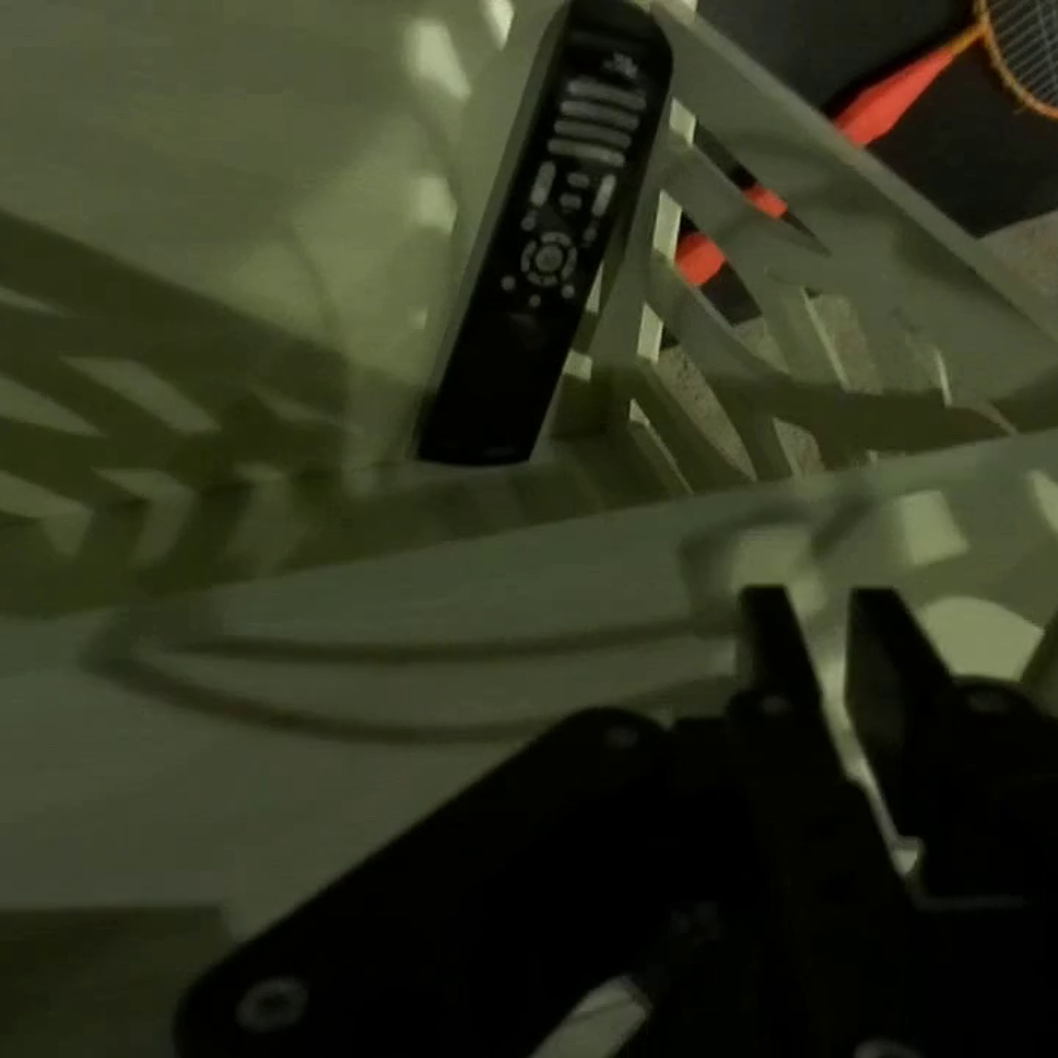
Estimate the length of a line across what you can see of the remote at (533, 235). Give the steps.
Real size: about 5.6 cm
Endpoints: (491, 220), (605, 261)
Size in pixels = sqrt((605 - 491)^2 + (261 - 220)^2) = 121 px
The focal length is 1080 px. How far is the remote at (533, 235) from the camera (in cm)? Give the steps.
Depth = focal length * real size / size in pixels = 1080 * 5.6 / 121 = 50.0 cm
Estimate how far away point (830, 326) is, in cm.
40.7
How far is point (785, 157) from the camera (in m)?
0.385
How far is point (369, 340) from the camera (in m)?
0.510
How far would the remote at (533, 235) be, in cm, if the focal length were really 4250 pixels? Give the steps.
Depth = focal length * real size / size in pixels = 4250 * 5.6 / 121 = 196.7 cm
